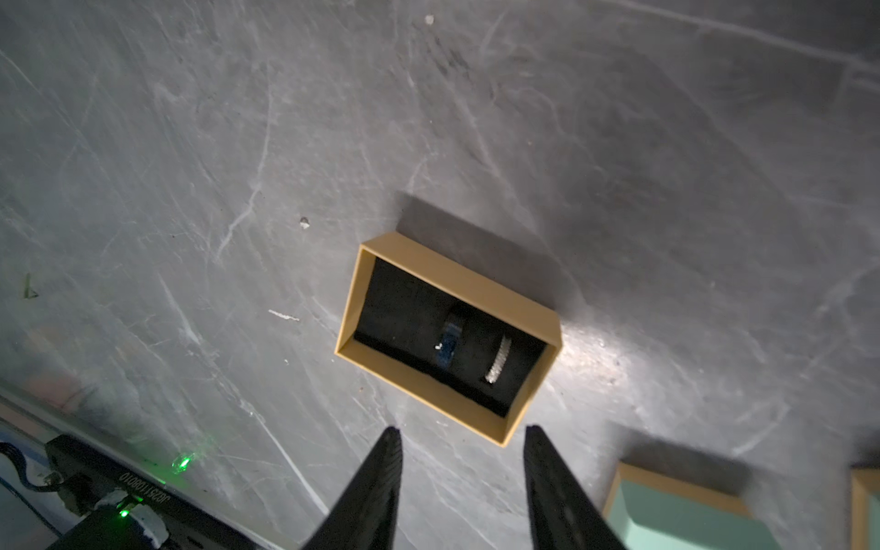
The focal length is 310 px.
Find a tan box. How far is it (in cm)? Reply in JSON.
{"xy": [478, 291], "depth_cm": 11.7}
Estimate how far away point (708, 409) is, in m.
0.12
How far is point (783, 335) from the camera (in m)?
0.11
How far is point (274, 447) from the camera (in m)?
0.20
